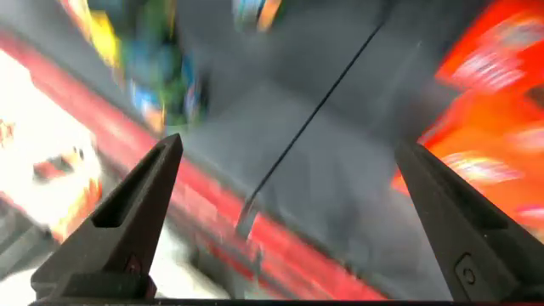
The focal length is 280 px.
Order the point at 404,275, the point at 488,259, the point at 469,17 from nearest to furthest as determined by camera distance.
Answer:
the point at 488,259 < the point at 404,275 < the point at 469,17

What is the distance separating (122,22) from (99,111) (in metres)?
0.194

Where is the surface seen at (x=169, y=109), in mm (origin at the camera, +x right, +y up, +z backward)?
(-97, 43, -264)

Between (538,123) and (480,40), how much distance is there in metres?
0.156

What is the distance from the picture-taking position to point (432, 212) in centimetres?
9.4

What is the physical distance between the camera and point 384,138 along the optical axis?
0.962ft

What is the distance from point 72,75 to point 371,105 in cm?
35.7

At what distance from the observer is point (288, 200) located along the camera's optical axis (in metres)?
0.260

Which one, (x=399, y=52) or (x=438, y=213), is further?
(x=399, y=52)

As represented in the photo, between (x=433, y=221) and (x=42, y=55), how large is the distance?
45.7 centimetres

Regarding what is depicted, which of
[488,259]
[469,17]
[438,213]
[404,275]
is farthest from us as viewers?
[469,17]

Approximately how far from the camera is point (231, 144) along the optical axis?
0.285m

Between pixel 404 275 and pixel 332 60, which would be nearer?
pixel 404 275

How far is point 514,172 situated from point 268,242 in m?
0.208

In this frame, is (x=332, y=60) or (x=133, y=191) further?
(x=332, y=60)

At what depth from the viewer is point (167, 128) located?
0.292 metres

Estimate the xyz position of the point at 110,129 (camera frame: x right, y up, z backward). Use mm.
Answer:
(-189, 29, -325)

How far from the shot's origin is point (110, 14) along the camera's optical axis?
0.161 metres

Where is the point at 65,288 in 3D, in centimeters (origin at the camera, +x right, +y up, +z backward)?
(-4.2, -2.8, -5.7)

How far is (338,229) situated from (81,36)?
400mm

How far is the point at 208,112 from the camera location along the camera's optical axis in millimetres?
303

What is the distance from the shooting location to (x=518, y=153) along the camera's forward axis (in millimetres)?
188

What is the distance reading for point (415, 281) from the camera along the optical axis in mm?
231
